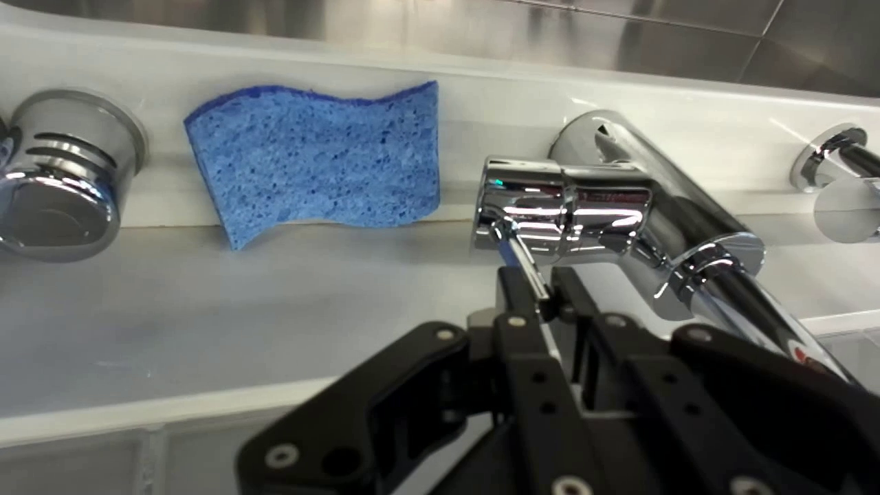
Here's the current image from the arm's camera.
How wide does the blue sponge measure?
6.2 centimeters.

How much length does the blue sponge have?
10.4 centimeters.

